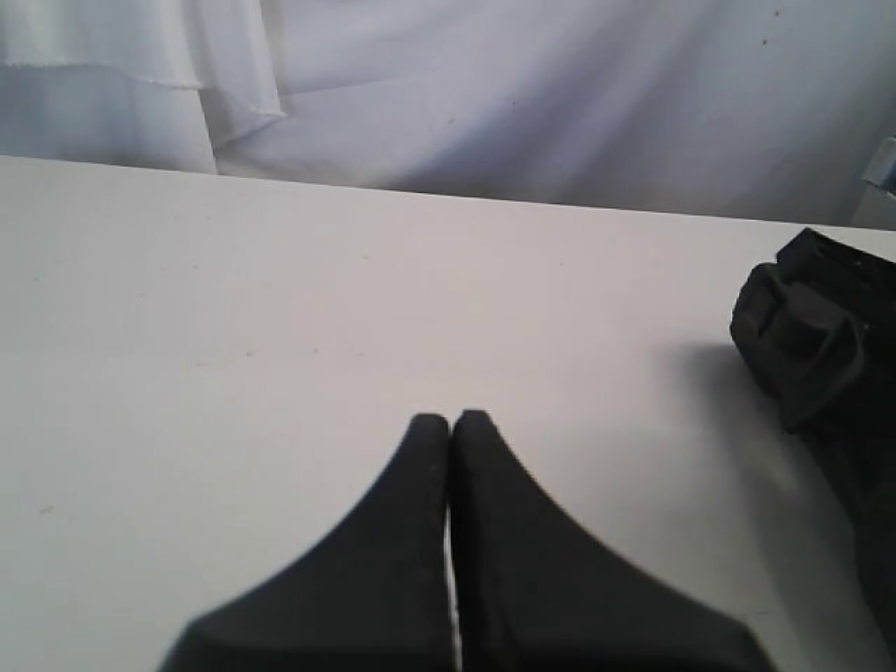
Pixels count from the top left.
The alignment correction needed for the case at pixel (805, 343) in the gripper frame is 20.1 centimeters right and 8.6 centimeters down.
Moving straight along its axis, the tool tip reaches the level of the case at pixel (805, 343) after 25.8 centimeters.
